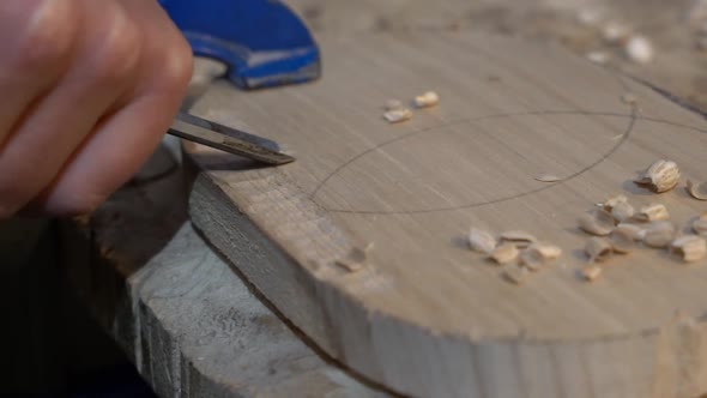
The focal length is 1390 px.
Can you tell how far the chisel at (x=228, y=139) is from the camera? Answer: roughly 61.1 cm
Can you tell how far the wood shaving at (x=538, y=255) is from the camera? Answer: roughly 54.8 cm
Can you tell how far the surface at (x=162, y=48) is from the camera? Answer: roughly 57.8 cm
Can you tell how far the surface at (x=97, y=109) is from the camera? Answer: roughly 55.9 cm
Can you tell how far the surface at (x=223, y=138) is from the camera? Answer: roughly 61.1 cm
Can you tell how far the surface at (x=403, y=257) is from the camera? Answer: roughly 55.6 cm
